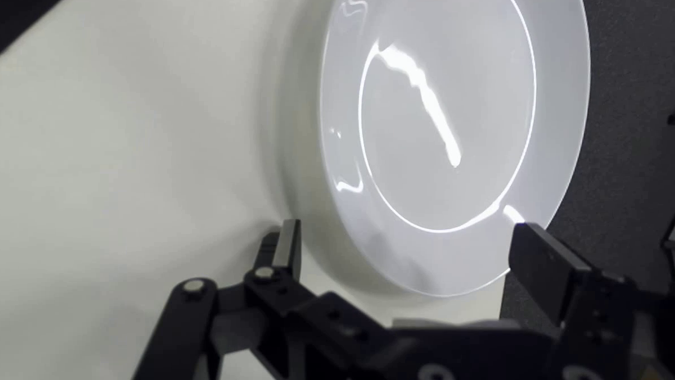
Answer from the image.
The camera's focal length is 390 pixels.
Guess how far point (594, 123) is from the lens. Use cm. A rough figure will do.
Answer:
178 cm
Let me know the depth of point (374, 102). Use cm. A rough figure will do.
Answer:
17 cm
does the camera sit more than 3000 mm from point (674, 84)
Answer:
No
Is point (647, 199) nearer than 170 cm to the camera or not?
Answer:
No
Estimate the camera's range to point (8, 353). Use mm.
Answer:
110 mm
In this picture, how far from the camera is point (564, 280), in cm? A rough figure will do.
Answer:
13 cm
